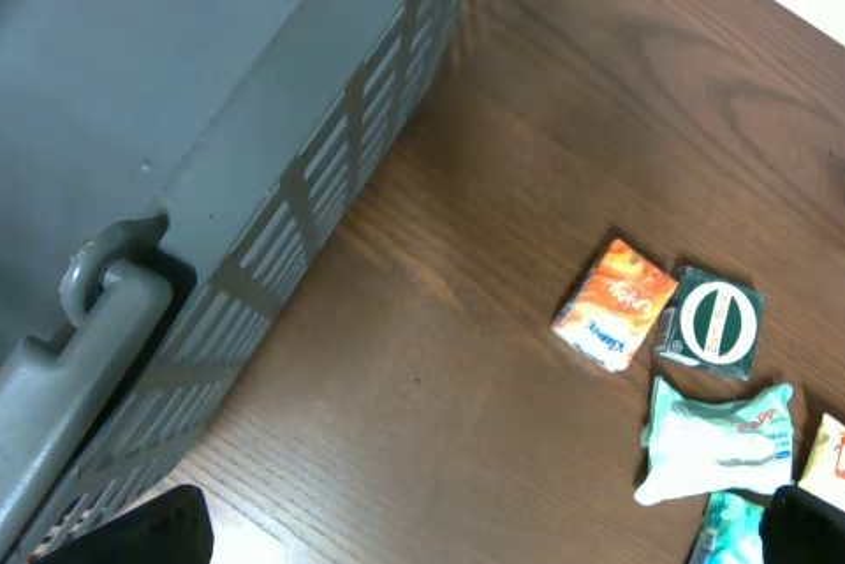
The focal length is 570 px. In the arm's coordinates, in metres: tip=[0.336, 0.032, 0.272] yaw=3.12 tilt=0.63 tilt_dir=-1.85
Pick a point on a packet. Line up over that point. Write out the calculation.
Packet: pixel (720, 443)
Going straight down, the gripper lands at: (396, 435)
Gap right in the picture ≈ 0.204 m
Gap up in the picture ≈ -0.003 m
Picture right, in the arm's axes = (cos(yaw), sin(yaw)) = (cos(3.12), sin(3.12)) = (-1.000, 0.022)
Picture up, in the arm's axes = (-sin(yaw), cos(yaw)) = (-0.022, -1.000)
Move = gap right × picture right + gap up × picture up = 0.204 × (-1.000, 0.022) + (-0.003) × (-0.022, -1.000) = (-0.204, 0.007) m
New position = tip + move = (0.336, 0.032) + (-0.204, 0.007) = (0.132, 0.039) m
Distance to move = √((-0.204)² + 0.007²) = 0.204 m
Already lined up (within 0.02 m)? 0.204 ≥ 0.02, so no
